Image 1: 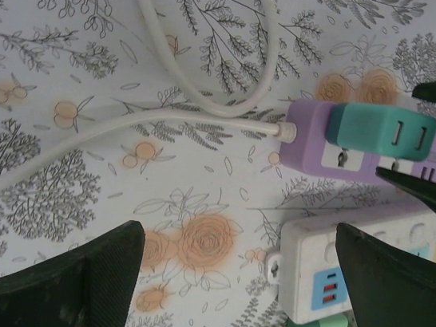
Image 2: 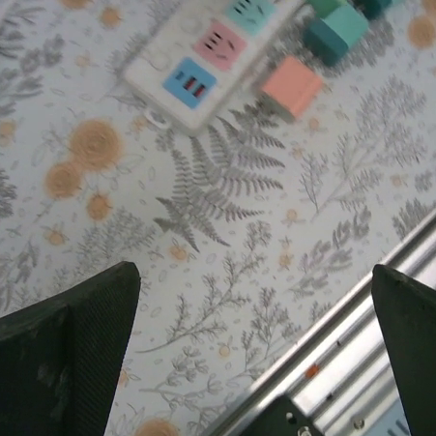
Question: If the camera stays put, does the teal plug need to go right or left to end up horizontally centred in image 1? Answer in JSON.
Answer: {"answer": "left"}

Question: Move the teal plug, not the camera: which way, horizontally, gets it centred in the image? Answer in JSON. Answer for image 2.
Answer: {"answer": "left"}

